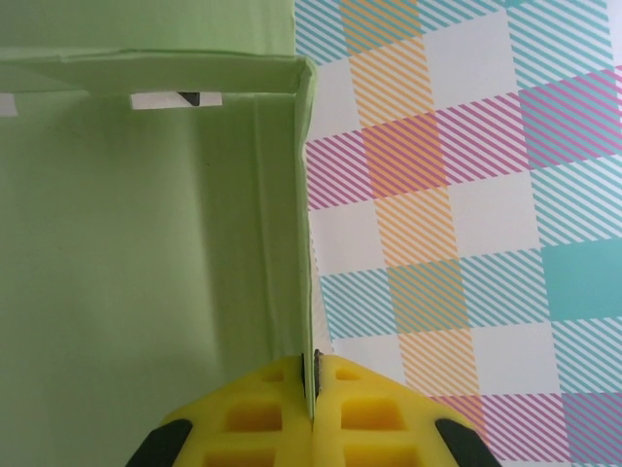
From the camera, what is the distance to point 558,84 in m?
0.40

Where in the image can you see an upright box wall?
(147, 243)

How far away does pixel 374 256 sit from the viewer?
484 millimetres

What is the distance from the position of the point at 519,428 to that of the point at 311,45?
53.6 cm

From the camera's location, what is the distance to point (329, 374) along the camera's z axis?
80 millimetres

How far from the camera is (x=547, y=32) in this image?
399 millimetres

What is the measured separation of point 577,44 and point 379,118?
0.21 metres

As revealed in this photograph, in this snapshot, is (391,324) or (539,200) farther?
(391,324)

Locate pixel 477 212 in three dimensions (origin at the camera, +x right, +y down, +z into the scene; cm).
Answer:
(19.9, -2.6, 44.3)

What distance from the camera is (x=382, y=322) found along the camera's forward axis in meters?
0.49

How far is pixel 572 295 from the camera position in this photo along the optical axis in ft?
1.40

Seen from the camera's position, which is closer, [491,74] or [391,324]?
[491,74]

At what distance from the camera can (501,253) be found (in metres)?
0.44

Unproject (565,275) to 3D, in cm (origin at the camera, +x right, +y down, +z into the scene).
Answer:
(29.1, 4.6, 42.6)

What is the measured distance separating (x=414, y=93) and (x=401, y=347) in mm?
313

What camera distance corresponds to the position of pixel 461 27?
421mm

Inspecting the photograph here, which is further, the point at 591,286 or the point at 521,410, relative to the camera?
the point at 521,410

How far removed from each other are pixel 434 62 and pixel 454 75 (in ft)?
0.09
